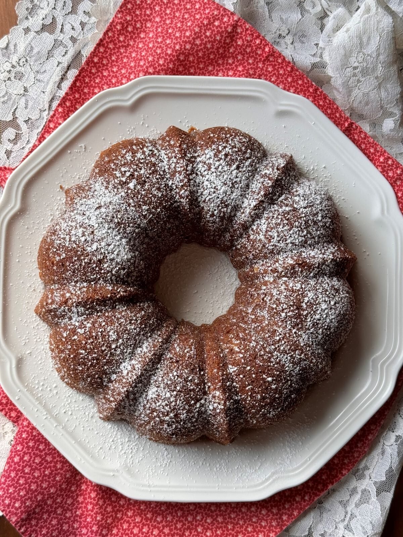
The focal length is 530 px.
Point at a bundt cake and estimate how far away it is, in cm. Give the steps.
Position in the image: (143, 329)
Endpoints: (80, 391), (310, 180)
Apparent size = √((310 − 80)² + (391 − 180)²) = 312 px
True size ≈ 24.3 cm
Depth = focal length × true size / apparent size = 530 × 24.3 / 312 = 41.3 cm
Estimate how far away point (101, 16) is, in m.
0.46
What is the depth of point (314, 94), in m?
0.46
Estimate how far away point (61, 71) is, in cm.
46.5
